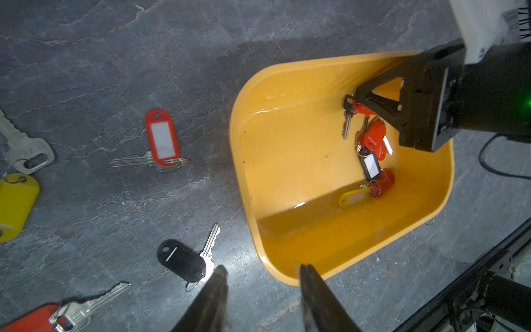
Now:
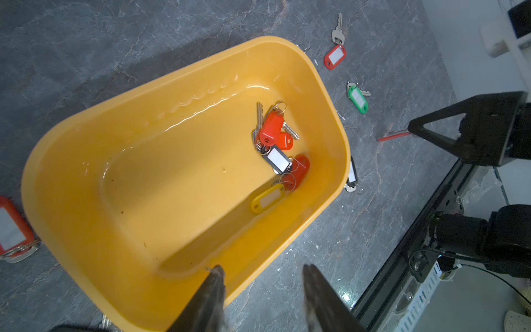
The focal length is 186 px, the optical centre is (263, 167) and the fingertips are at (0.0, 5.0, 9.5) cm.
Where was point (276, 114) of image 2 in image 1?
[381, 124]
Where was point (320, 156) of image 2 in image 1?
[410, 176]
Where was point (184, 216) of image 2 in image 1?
[286, 185]
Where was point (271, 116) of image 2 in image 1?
[376, 125]
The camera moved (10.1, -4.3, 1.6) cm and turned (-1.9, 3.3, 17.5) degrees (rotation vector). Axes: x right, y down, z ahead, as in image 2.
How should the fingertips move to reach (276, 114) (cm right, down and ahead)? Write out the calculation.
In image 1: (381, 124)
Lens distortion: small
With the camera's turn undone = (381, 124) rotated by (1.9, -3.3, -17.5) degrees = (349, 88)
Parallax in x = 349 - 276 = 73 px
Pixels from centre = 349 - 263 = 86 px
Depth = (focal length * move right - pixels from centre * move ahead) / parallax = (186 * 10.1 - 86 * 1.6) / 73 = (1878.6 - 137.6) / 73 = 1741 / 73 = 23.8 cm
Right of the camera: about 1.7 cm
Down from the camera: about -6.4 cm
From the fingertips = (right, down, depth) - fingertips = (1.7, -6.4, 23.8) - (0.0, 5.0, 9.5) = (1.7, -11.4, 14.3) cm
Between the fingers? no
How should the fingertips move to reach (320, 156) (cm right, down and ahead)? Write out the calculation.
In image 1: (410, 176)
Lens distortion: small
With the camera's turn undone = (410, 176) rotated by (1.9, -3.3, -17.5) degrees = (389, 128)
Parallax in x = 389 - 320 = 69 px
Pixels from centre = 389 - 263 = 126 px
Depth = (focal length * move right - pixels from centre * move ahead) / parallax = (186 * 10.1 - 126 * 1.6) / 69 = (1878.6 - 201.6) / 69 = 1677 / 69 = 24.3 cm
Right of the camera = (x - centre x) * depth / focal length = (320 - 263) * 24.3 / 186 = 7.4 cm
Down from the camera = (y - centre y) * depth / focal length = (156 - 167) * 24.3 / 186 = -1.4 cm
From the fingertips = (right, down, depth) - fingertips = (7.4, -1.4, 24.3) - (0.0, 5.0, 9.5) = (7.4, -6.4, 14.8) cm
Between the fingers? no
